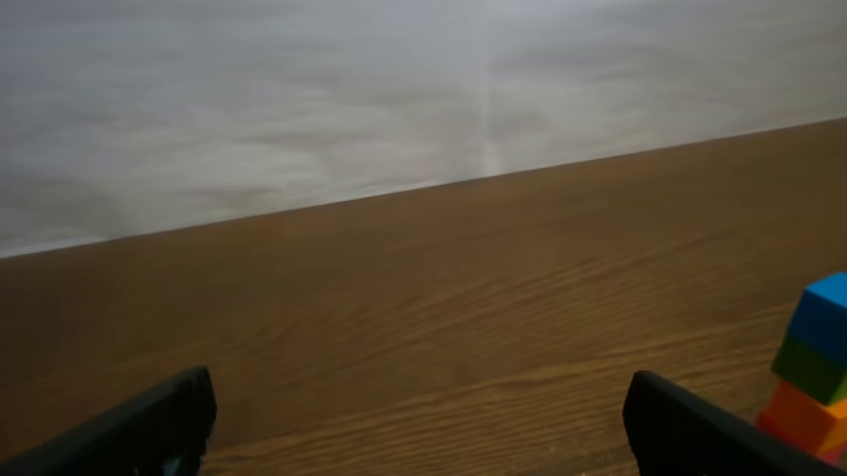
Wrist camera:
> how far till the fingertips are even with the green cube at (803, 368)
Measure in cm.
10.7 cm
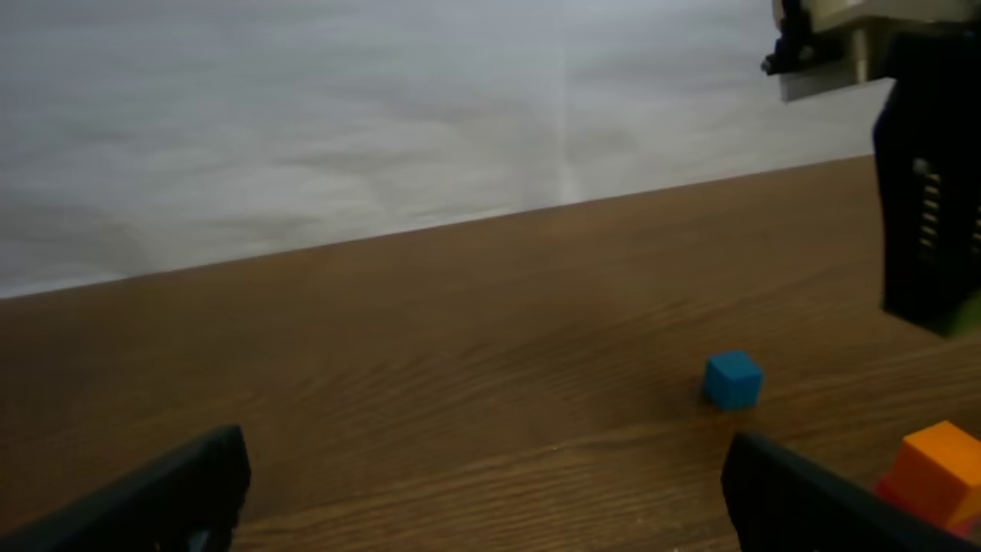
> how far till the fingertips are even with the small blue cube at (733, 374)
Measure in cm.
20.4 cm
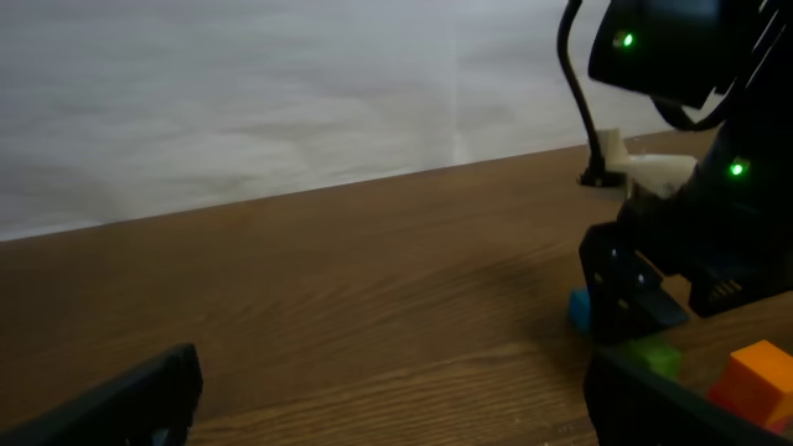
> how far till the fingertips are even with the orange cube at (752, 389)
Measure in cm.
10.3 cm
